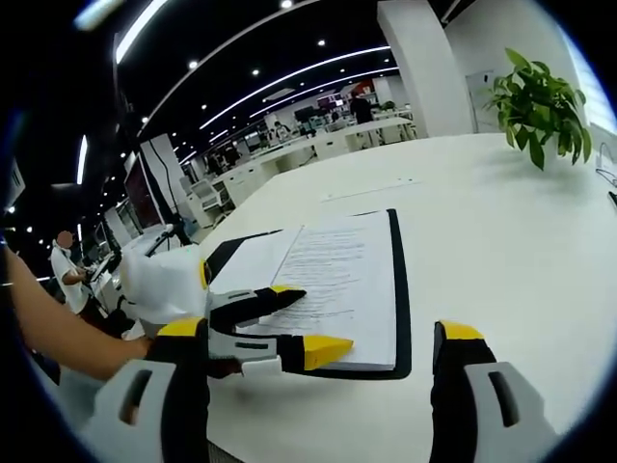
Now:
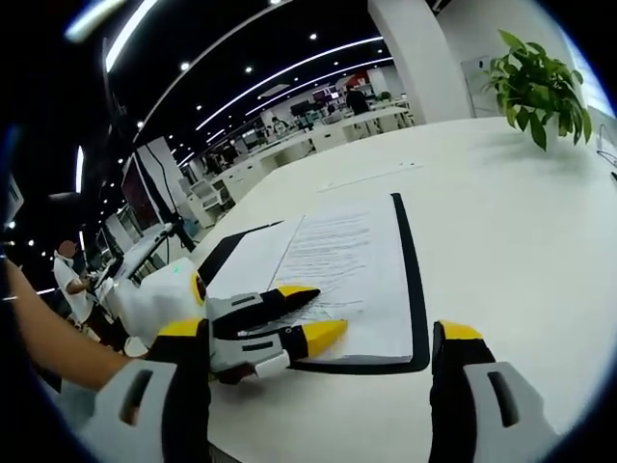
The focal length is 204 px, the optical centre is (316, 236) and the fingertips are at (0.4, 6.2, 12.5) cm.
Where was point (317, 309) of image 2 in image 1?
[312, 319]
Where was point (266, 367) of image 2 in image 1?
[260, 367]
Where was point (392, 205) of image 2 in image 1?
[387, 221]
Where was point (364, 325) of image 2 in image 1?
[354, 334]
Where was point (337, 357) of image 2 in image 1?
[328, 363]
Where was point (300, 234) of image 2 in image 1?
[298, 244]
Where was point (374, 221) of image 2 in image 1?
[369, 235]
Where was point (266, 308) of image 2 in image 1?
[260, 304]
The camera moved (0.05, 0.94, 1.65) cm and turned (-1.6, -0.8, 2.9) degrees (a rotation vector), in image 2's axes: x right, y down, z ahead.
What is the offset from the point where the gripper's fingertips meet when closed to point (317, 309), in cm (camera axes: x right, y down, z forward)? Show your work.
Same point in image 1: (312, 319)
Lens distortion: small
Corrected for the turn = (312, 319) rotated by (1.6, 0.8, -2.9) degrees = (319, 312)
Disparity in y = 312 - 309 = 3 px, too small to triangulate
Depth ≈ 21.5 cm
Right of the camera ≈ 0.1 cm
Down from the camera ≈ 8.0 cm
Offset = (right, down, depth) - fingertips = (0.1, 8.0, 21.5) - (0.4, 6.2, 12.5) = (-0.3, 1.8, 9.0) cm
Between the fingers? no
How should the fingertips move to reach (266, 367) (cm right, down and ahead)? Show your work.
Same point in image 1: (260, 367)
Lens distortion: too large to triangulate
Depth ≈ 13.3 cm
Right of the camera ≈ -3.9 cm
Down from the camera ≈ 10.2 cm
Offset = (right, down, depth) - fingertips = (-3.9, 10.2, 13.3) - (0.4, 6.2, 12.5) = (-4.3, 4.0, 0.8) cm
Between the fingers? no
